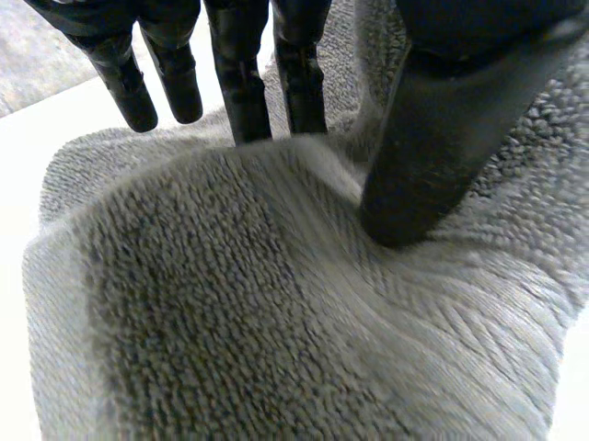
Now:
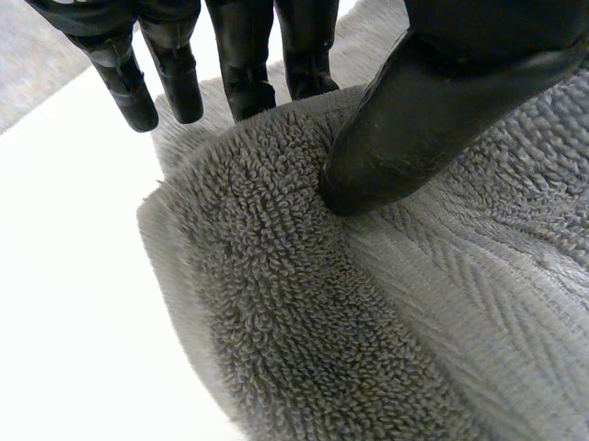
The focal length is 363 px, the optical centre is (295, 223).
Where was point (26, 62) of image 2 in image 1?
out of view
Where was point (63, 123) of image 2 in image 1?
out of view
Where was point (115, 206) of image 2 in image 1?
out of view
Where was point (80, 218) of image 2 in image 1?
out of view
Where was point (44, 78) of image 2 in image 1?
out of view
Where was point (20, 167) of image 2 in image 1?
out of view
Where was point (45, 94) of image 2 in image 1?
out of view
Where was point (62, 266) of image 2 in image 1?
out of view
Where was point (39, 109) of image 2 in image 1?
out of view
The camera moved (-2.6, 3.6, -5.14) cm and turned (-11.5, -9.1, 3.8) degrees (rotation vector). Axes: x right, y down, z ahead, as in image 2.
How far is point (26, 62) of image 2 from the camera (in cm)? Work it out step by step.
In image 1: out of view, so can't triangulate
Depth ≈ 51.3 cm
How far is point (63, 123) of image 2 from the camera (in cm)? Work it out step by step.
In image 1: out of view, so can't triangulate
Depth ≈ 46.5 cm
